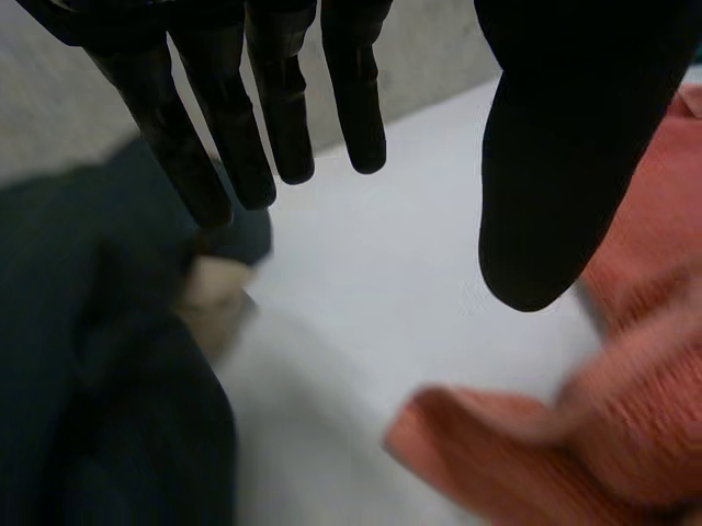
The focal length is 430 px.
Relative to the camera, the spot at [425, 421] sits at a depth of 8 inches.
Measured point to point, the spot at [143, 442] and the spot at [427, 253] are 9 inches apart.
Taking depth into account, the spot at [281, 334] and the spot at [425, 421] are 5 inches apart.
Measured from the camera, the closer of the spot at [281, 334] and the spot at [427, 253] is the spot at [281, 334].
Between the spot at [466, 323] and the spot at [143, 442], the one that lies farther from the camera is the spot at [466, 323].
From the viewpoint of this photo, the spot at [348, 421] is 8 inches away.
